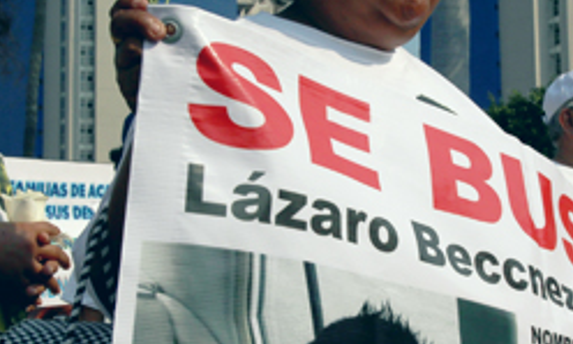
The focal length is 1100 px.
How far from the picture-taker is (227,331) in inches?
58.4

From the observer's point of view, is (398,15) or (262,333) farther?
(398,15)

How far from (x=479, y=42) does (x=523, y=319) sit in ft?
228

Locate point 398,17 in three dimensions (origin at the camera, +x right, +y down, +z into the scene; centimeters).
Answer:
(21, -28, 201)

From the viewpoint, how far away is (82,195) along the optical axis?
8060mm

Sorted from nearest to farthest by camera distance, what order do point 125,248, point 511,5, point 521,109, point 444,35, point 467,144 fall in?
point 125,248
point 467,144
point 444,35
point 521,109
point 511,5

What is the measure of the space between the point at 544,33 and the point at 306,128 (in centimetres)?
6781

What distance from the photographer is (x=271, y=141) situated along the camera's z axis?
1.64 m

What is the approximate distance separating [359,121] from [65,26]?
76.8 metres

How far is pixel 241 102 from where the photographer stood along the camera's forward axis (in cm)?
166

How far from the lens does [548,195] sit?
206 centimetres

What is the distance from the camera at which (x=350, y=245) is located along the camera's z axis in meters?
1.61

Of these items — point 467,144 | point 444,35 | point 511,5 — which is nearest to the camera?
point 467,144

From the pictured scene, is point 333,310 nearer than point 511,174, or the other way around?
point 333,310

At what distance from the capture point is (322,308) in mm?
1542

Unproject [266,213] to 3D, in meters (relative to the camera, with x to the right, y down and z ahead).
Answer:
(-0.03, 0.06, 1.56)

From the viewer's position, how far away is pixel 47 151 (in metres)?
76.0

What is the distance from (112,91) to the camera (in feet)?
241

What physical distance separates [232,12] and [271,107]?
2823 inches

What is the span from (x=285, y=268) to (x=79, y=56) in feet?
248

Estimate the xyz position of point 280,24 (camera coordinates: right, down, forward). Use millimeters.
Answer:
(-9, -264, 1993)

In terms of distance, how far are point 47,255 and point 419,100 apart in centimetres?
71

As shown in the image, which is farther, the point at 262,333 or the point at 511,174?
the point at 511,174
